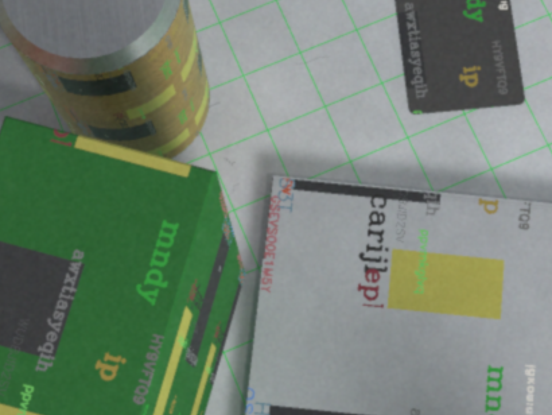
(1) What distance separates the can at (105, 24) from the camera?
A. 9.6 inches
B. 14.1 inches
Solution: B
(2) What depth would a depth sensor at the camera report for the book at (470, 344)?
A. 4.5 inches
B. 7.1 inches
C. 11.1 inches
D. 17.3 inches
Solution: D
(3) which is nearer, the box at (81, 314) or the card at (455, 24)
A. the card
B. the box
Solution: B
(4) In three-dimensional space, how far apart are the box at (81, 314) and the card at (455, 24)?
A. 5.4 inches
B. 2.8 inches
C. 10.4 inches
D. 19.9 inches
Solution: C
